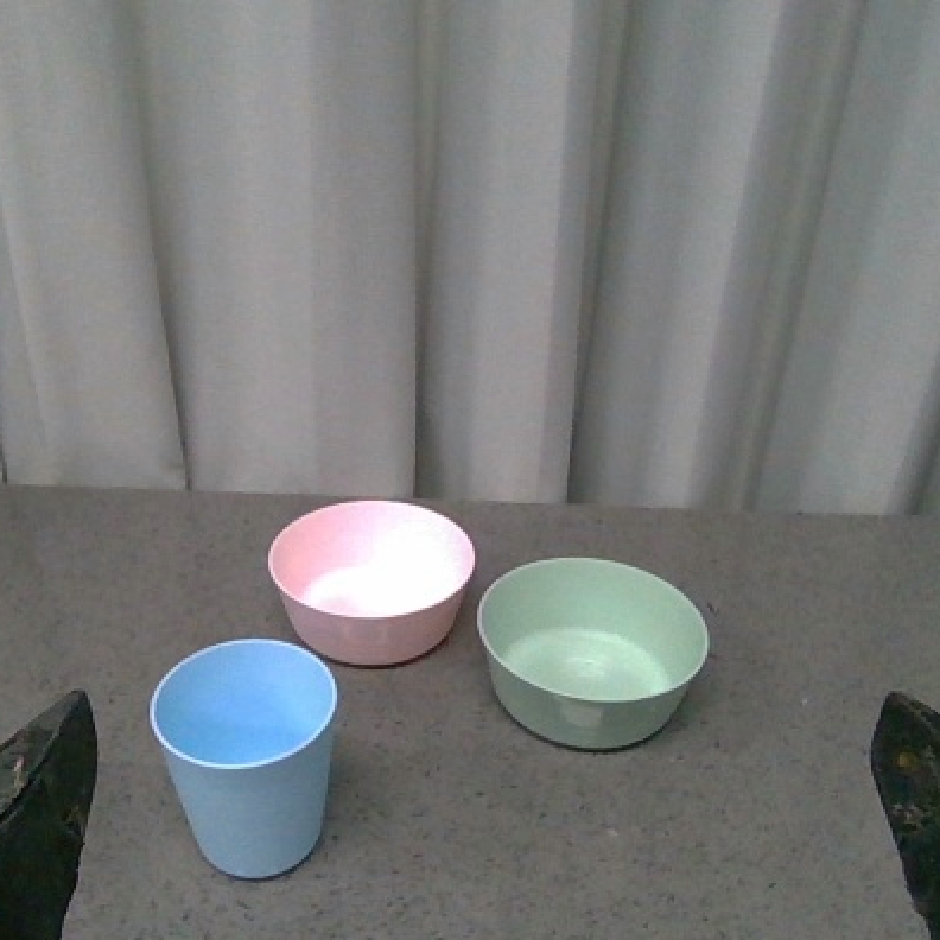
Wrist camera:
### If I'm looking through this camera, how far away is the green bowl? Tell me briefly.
About 21.5 inches from the camera.

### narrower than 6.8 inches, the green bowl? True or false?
True.

